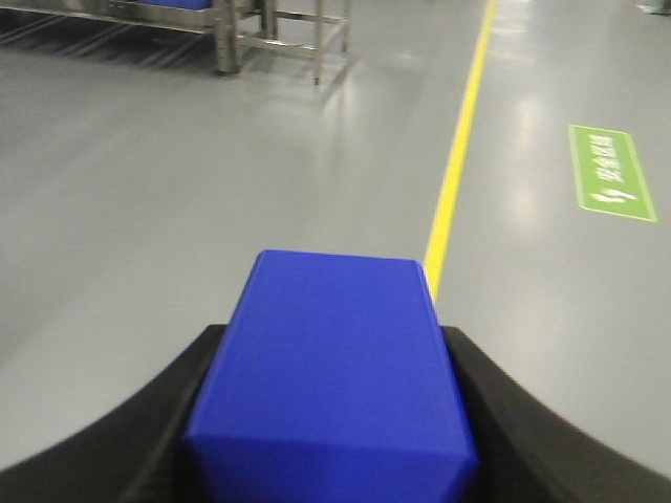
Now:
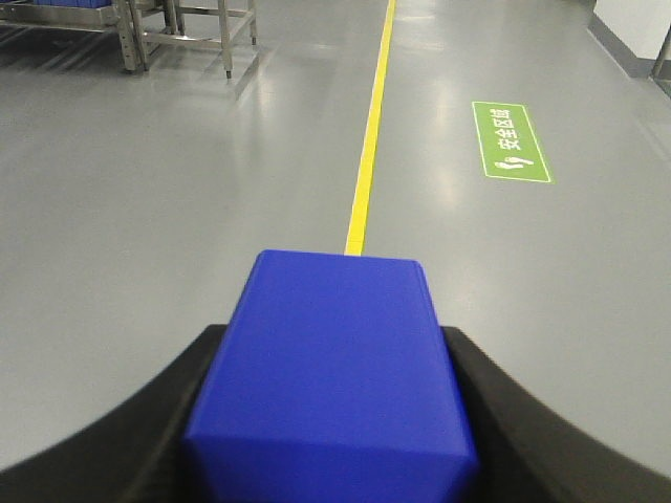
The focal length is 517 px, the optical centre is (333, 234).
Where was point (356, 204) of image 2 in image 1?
[437, 227]
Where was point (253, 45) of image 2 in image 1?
[343, 53]
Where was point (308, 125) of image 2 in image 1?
[392, 138]
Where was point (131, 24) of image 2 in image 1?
[228, 26]
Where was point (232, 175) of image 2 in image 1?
[311, 185]
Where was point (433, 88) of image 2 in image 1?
[527, 107]
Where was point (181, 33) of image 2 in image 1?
[275, 37]
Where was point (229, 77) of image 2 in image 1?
[316, 83]
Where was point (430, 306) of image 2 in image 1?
on the gripper
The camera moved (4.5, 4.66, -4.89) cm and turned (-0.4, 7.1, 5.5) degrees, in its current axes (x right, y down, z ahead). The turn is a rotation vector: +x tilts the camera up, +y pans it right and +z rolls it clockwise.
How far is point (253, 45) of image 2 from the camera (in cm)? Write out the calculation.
Match in image 1: (343, 53)
Lens distortion: small
Corrected for the turn = (343, 53) rotated by (0.4, -7.1, -5.5) degrees = (261, 51)
Shift in x = 261 − 253 = 8 px, too small to triangulate
Depth by eye ≈ 323.3 cm
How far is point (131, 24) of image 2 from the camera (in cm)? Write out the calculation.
Match in image 1: (228, 26)
Lens distortion: small
Corrected for the turn = (228, 26) rotated by (0.4, -7.1, -5.5) degrees = (138, 29)
Shift in x = 138 − 131 = 7 px, too small to triangulate
Depth by eye ≈ 268.6 cm
